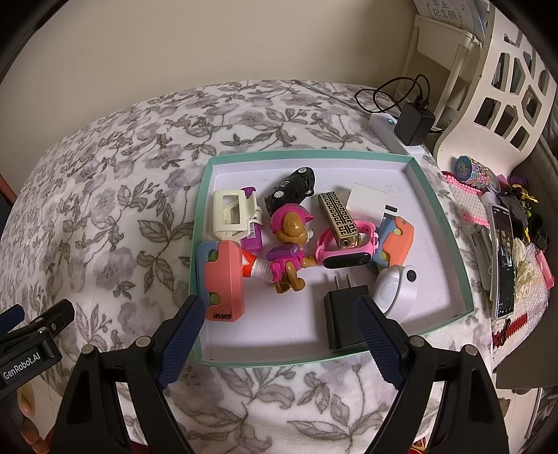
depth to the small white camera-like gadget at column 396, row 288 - 15 cm.
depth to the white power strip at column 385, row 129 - 30 cm.
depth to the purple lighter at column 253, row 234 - 21 cm.
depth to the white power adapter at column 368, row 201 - 21 cm.
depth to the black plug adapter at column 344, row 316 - 16 cm.
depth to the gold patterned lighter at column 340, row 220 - 19 cm.
